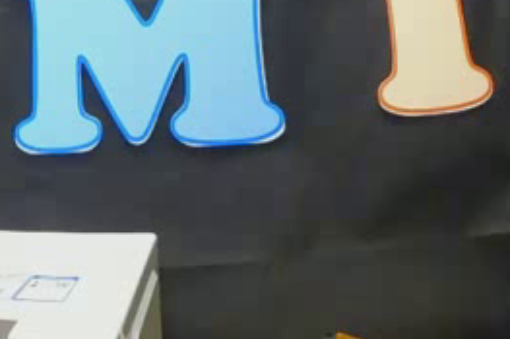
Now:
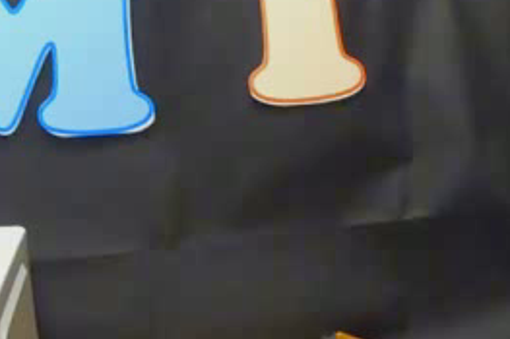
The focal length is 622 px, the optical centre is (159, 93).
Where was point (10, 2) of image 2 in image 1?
[143, 15]
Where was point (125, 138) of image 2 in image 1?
[255, 148]
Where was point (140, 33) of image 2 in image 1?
[270, 45]
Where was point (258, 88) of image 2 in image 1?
[387, 98]
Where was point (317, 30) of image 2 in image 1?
[444, 39]
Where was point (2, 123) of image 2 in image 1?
[135, 132]
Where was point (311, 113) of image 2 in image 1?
[439, 123]
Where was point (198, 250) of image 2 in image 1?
[327, 260]
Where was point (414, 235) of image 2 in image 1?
out of view
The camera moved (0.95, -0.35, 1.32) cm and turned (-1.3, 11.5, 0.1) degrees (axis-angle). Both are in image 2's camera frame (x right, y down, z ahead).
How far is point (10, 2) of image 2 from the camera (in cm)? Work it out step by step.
Same point in image 1: (143, 15)
Lens distortion: too large to triangulate
Depth ≈ 76.6 cm
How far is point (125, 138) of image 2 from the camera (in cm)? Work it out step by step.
Same point in image 1: (255, 148)
Lens distortion: too large to triangulate
Depth ≈ 78.3 cm
